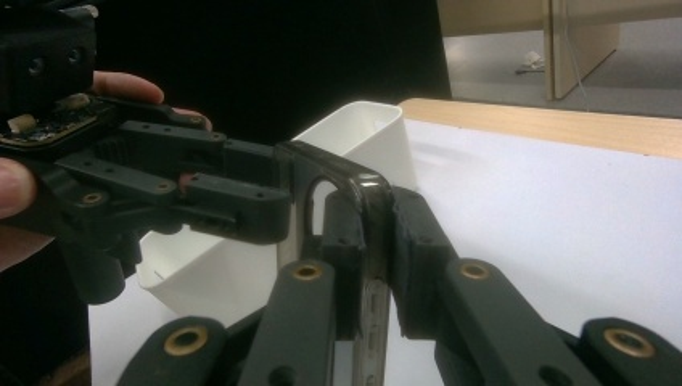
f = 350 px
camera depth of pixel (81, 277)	7.5 in.
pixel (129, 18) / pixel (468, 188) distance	37.2 in.
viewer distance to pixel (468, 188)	14.2 in.
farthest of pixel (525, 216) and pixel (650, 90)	Pixel (650, 90).
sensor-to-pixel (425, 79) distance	55.7 in.
